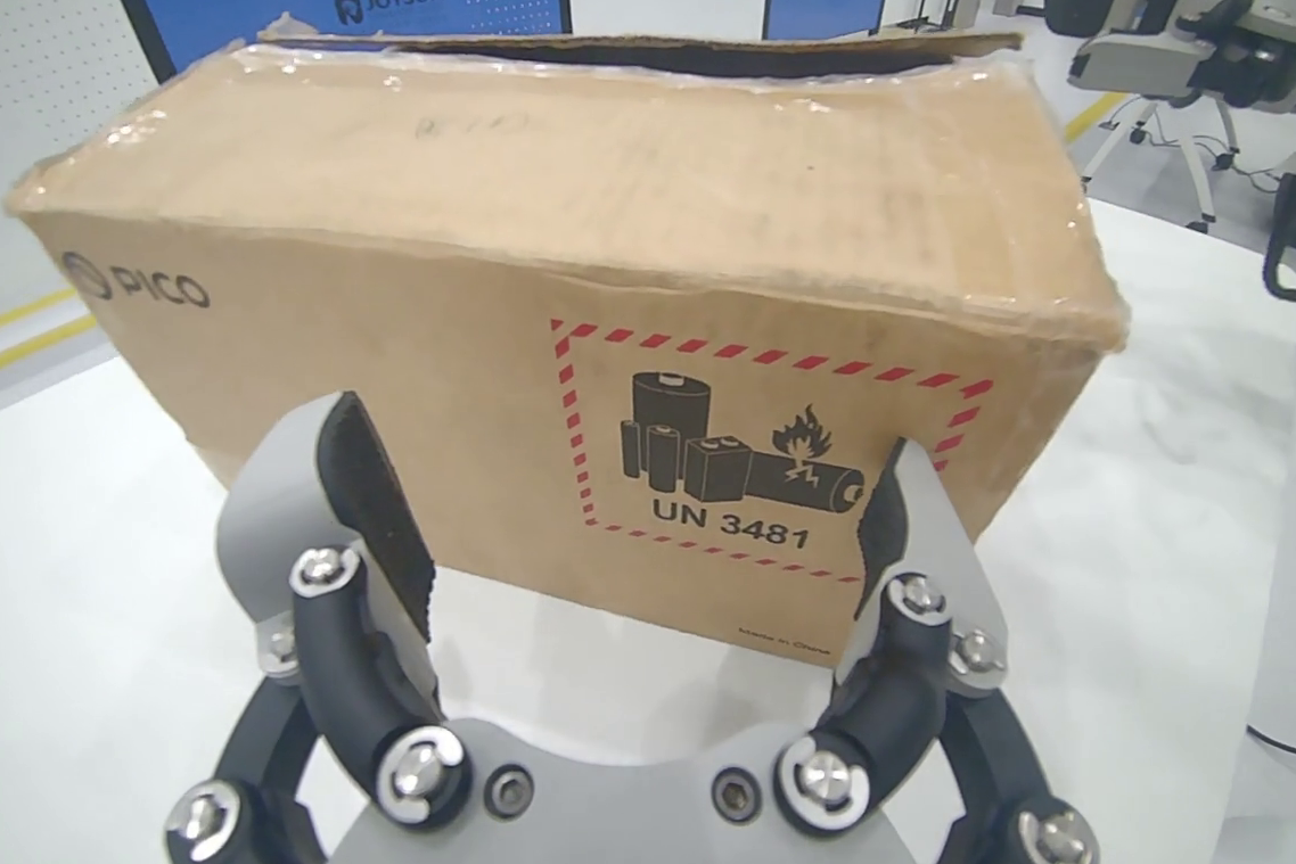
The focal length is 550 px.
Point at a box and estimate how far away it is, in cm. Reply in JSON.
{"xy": [638, 326], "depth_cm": 11.2}
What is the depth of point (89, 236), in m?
0.136
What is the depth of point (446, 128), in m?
0.143
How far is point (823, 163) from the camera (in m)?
0.125
